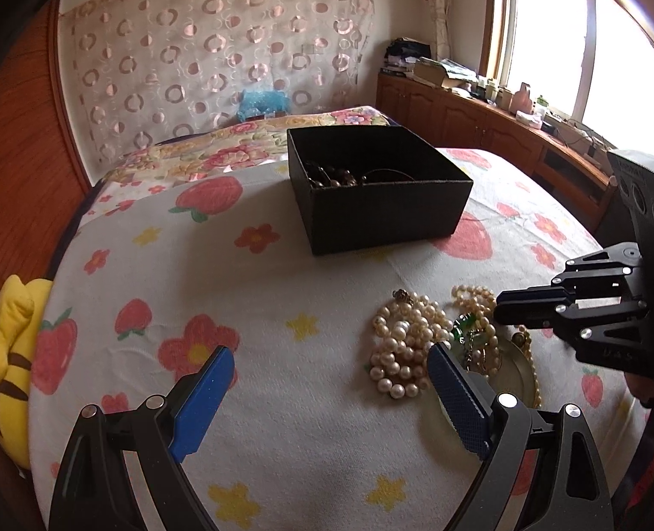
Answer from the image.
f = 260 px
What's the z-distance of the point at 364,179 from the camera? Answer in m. I'd say 0.252 m.
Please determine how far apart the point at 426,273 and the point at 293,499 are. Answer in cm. The distance is about 16.8 cm.
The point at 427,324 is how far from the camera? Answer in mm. Looks like 142 mm.
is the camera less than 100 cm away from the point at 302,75 No.
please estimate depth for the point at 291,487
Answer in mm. 90 mm from the camera.
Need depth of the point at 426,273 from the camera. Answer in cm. About 18.4 cm.
